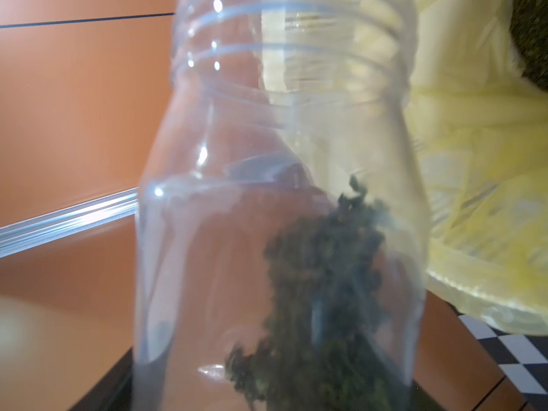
Operator: point <456, 335> further from lens than point <168, 44>
Return JSON.
Robot: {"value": true}
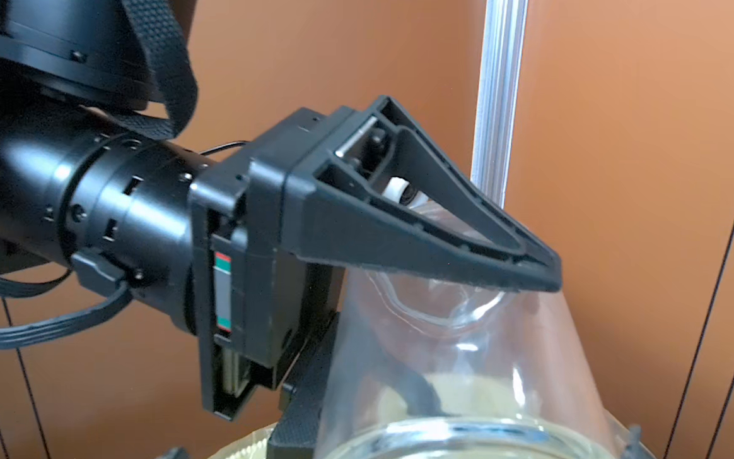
Operator: point <96, 456> further from lens than point <96, 245>
Return JSON.
Robot: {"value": true}
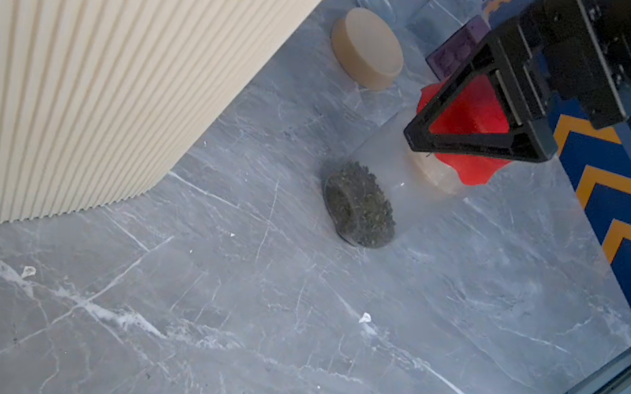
Operator: point <525, 221> further from lens than point <188, 236>
Return JSON.
Robot: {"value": true}
